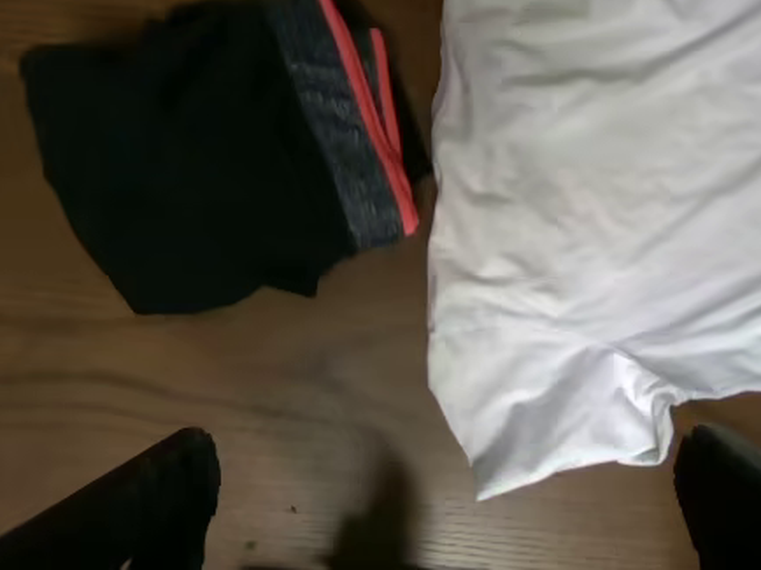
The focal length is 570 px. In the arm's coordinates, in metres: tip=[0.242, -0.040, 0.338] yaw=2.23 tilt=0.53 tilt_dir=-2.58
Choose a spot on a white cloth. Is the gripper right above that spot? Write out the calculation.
White cloth: at (719, 107)
Going straight down, the gripper lands at: (422, 328)
Error right in the picture ≈ 0.234 m
Error up in the picture ≈ 0.175 m
Picture right, in the arm's axes = (cos(yaw), sin(yaw)) = (cos(2.23), sin(2.23)) = (-0.612, 0.790)
Picture up, in the arm's axes = (-sin(yaw), cos(yaw)) = (-0.790, -0.612)
Move = error right · picture right + error up · picture up = 0.234 · (-0.612, 0.790) + 0.175 · (-0.790, -0.612) = (-0.281, 0.078) m
Target = tip + move = (0.242, -0.040) + (-0.281, 0.078) = (-0.039, 0.038) m
Length of the move = √((-0.281)² + 0.078²) = 0.292 m
Lined up (within 0.02 m)? 0.292 ≥ 0.02, so no
